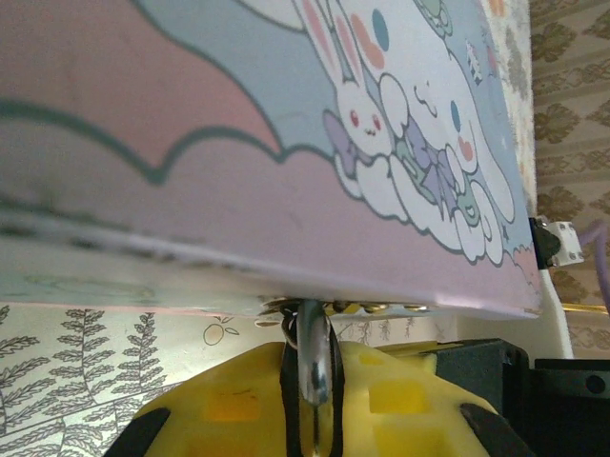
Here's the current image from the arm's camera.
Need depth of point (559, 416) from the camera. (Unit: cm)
13.3 cm, roughly.
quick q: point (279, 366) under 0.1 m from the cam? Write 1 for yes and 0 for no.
1
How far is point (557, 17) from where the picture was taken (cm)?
Close to 62.4 cm.
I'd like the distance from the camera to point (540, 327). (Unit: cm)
Close to 16.3 cm.
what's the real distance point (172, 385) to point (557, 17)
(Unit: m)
Looks like 0.799 m.
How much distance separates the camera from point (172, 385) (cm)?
Maybe 12.4 cm.
